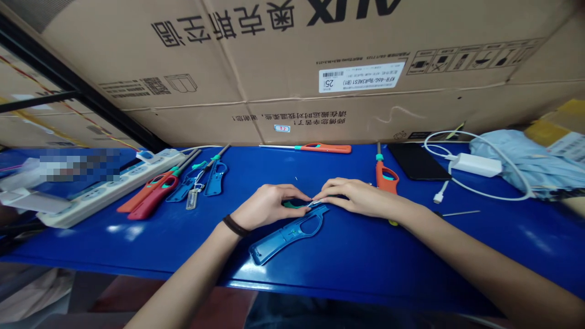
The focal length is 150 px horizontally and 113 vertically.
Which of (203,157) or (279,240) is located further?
(203,157)

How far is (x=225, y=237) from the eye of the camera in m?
0.191

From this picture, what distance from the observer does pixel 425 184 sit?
303 millimetres

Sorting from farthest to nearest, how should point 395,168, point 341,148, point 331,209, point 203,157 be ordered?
point 203,157, point 341,148, point 395,168, point 331,209

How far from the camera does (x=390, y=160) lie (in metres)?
0.376

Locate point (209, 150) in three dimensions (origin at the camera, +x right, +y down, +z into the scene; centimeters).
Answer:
(-29.5, -6.3, 49.1)

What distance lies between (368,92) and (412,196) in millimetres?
290

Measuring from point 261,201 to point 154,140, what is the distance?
0.557 metres

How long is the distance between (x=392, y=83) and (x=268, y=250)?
0.448 m

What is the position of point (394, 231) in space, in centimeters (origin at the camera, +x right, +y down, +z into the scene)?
(15.7, 14.1, 23.6)

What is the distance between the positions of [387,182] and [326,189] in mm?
133

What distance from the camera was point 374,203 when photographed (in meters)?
0.211

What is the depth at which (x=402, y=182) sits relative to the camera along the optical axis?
309 millimetres

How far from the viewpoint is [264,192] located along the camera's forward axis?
230mm

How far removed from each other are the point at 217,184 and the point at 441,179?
49.4 centimetres

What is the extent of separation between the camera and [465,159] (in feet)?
1.072

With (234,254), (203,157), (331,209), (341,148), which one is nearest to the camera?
(234,254)

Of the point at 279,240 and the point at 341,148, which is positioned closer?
the point at 279,240

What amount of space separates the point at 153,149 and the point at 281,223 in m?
0.582

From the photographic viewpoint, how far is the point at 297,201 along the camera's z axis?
0.288m

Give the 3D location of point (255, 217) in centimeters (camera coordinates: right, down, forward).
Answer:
(-6.0, 10.1, 20.9)

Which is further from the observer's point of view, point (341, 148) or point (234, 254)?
point (341, 148)

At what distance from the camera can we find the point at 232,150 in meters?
0.474
